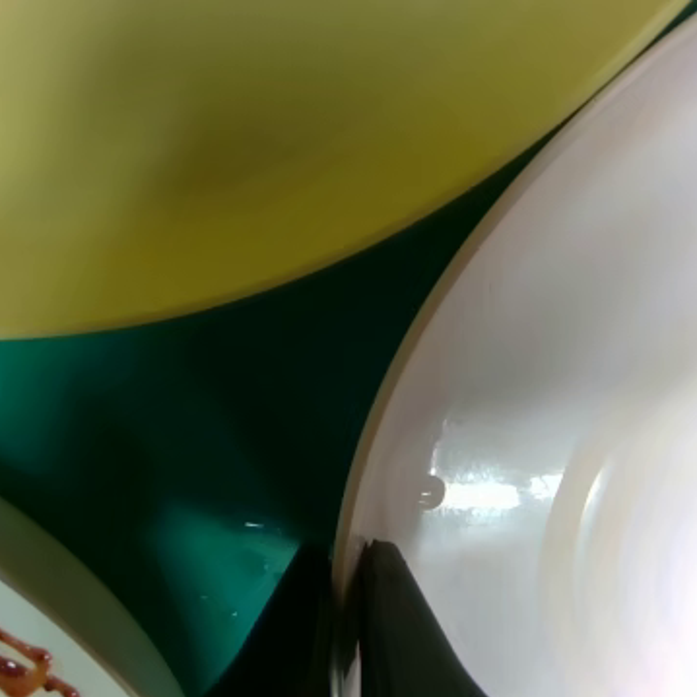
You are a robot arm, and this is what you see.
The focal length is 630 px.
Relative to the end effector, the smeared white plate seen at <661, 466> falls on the right.
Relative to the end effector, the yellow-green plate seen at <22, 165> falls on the left.
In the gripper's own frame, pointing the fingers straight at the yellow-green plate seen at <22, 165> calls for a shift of 40 millimeters left and 58 millimeters up.
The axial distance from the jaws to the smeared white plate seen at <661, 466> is 11 millimeters.
